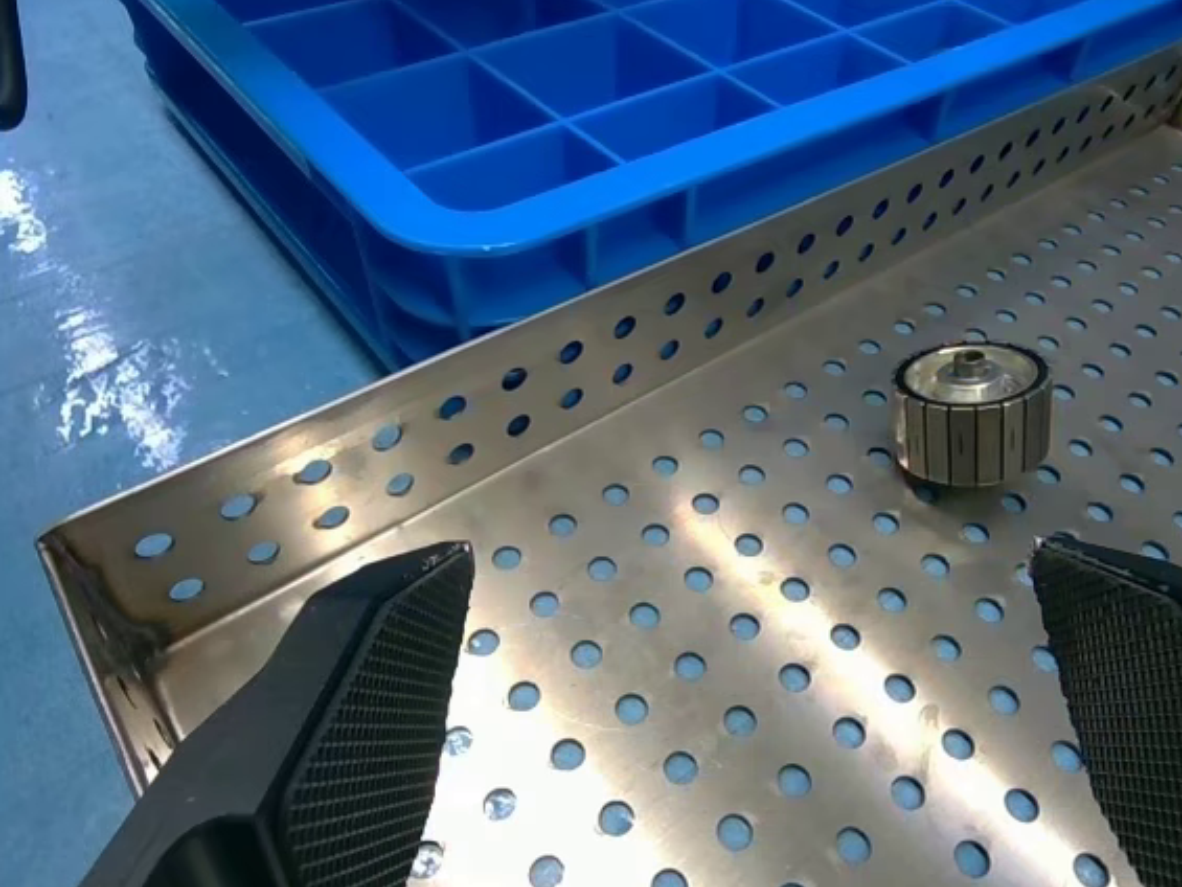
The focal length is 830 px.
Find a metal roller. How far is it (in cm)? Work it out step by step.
Location: (973, 400)
Edges: (894, 415), (1049, 415)
Apparent span = 1049 - 894 = 155 px
True span: about 3.6 cm
Distance from the camera = focal length * true span / apparent span = 830 * 3.6 / 155 = 19.3 cm
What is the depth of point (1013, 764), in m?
0.17
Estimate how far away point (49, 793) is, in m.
0.16
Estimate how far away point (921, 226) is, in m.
0.27
